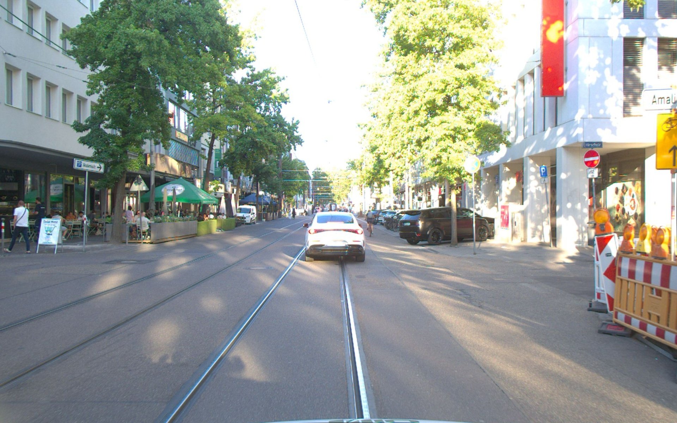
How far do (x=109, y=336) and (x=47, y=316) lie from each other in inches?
82.9

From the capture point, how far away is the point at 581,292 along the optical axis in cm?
1123

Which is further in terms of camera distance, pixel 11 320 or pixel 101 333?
pixel 11 320

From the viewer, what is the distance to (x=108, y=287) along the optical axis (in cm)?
1175

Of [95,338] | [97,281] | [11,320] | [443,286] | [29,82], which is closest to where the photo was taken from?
[95,338]

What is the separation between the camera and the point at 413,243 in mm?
28507

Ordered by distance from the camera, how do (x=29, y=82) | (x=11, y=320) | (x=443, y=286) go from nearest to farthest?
1. (x=11, y=320)
2. (x=443, y=286)
3. (x=29, y=82)

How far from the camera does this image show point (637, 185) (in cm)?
2367

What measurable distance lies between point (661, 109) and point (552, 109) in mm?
17959

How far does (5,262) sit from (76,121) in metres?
15.0

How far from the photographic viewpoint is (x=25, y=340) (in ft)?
22.6

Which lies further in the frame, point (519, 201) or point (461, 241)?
point (519, 201)

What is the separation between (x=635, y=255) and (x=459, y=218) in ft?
63.4

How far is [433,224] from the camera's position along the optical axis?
27.1 metres

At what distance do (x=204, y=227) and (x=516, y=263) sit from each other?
2351 centimetres

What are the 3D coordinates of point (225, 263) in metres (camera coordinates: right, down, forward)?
(-3.49, 1.56, 16.71)

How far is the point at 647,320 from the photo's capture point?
6.89 m

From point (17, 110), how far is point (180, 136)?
24.7 meters

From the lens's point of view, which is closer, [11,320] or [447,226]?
[11,320]

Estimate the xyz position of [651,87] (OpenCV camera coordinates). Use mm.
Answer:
(3394, -1269, 6276)

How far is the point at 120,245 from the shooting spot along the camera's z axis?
24688mm

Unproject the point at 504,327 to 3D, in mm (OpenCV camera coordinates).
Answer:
(2193, 1550, 7776)

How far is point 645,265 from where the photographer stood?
7.05m
